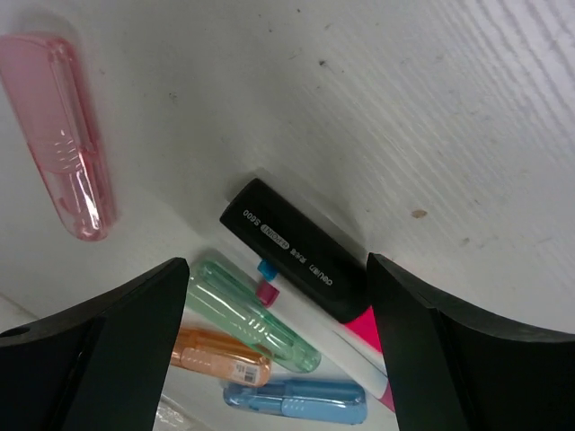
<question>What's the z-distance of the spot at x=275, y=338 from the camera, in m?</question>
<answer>Roughly 0.180 metres.</answer>
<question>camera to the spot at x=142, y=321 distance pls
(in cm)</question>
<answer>Roughly 10.4 centimetres.</answer>
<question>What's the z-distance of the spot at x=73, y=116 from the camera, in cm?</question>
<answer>Roughly 13.1 centimetres.</answer>
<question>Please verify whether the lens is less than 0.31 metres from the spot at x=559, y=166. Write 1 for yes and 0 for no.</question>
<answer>1</answer>
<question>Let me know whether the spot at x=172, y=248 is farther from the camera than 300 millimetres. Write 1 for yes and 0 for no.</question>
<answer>0</answer>
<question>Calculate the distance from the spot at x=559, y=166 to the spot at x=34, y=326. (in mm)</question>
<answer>Roughly 169 millimetres.</answer>
